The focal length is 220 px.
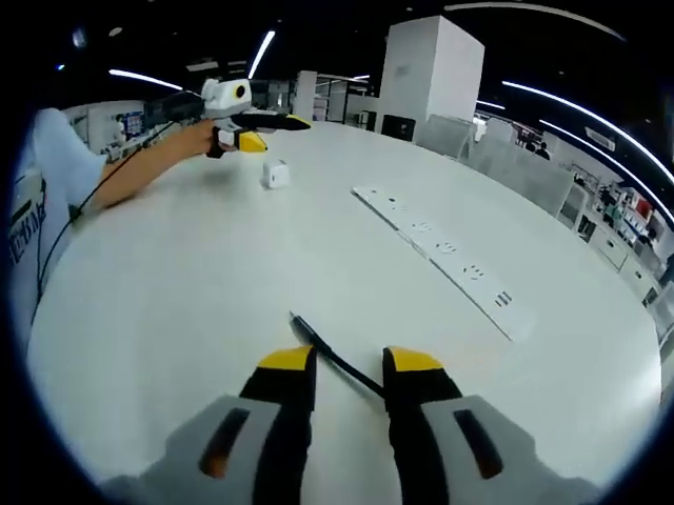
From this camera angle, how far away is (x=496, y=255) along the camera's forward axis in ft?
0.785

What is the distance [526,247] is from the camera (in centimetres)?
27.0

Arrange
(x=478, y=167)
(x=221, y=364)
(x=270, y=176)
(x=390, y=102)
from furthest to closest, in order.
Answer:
(x=390, y=102) → (x=478, y=167) → (x=270, y=176) → (x=221, y=364)

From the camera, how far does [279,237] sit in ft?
0.727

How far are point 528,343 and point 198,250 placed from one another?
322mm

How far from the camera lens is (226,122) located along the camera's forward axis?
0.276 meters

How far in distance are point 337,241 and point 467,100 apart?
354.2 centimetres

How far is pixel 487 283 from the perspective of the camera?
0.193 metres

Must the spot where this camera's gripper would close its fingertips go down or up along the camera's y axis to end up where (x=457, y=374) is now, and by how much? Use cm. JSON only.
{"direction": "down", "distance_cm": 2.4}

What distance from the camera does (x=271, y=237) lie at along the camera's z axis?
22.0cm

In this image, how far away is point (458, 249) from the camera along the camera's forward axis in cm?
23.6

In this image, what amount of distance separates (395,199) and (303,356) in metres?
0.280

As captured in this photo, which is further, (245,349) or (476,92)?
(476,92)

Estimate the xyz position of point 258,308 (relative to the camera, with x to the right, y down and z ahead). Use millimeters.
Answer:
(-65, 40, 148)

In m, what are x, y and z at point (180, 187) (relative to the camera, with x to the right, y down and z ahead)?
(-0.321, -0.125, 0.323)

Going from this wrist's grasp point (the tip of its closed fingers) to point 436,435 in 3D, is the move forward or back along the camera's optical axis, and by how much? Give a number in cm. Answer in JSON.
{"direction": "back", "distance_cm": 8.1}

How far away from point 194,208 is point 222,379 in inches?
10.02

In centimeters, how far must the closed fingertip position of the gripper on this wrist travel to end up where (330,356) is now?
2.4

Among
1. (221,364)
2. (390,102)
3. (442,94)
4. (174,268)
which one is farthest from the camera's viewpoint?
(390,102)

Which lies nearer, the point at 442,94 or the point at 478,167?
the point at 478,167

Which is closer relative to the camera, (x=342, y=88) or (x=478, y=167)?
(x=478, y=167)

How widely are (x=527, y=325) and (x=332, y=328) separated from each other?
178mm

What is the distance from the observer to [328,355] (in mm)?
122

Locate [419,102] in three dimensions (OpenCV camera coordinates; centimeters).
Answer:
(91.8, -195.0, 229.2)

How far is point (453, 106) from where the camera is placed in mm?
2350

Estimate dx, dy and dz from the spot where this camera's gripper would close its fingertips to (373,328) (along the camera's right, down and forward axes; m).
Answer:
(0.006, -0.004, 0.018)

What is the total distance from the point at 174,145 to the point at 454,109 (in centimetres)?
332.2
